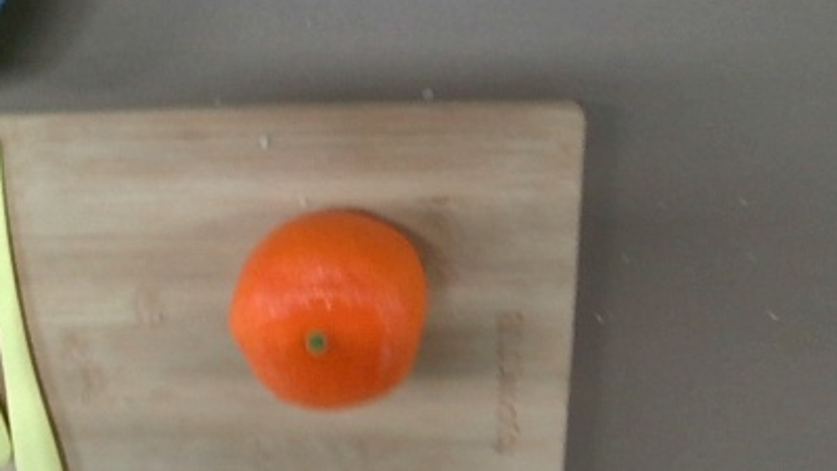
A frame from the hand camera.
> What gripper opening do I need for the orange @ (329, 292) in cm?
7.2 centimeters
